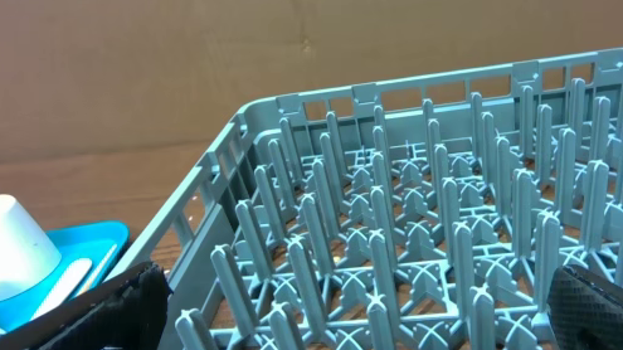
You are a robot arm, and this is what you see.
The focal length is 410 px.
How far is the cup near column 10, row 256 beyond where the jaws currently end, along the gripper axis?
227 millimeters

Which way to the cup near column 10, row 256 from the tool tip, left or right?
left

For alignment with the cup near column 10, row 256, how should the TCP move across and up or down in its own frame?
331 millimeters to the left; 192 millimeters down

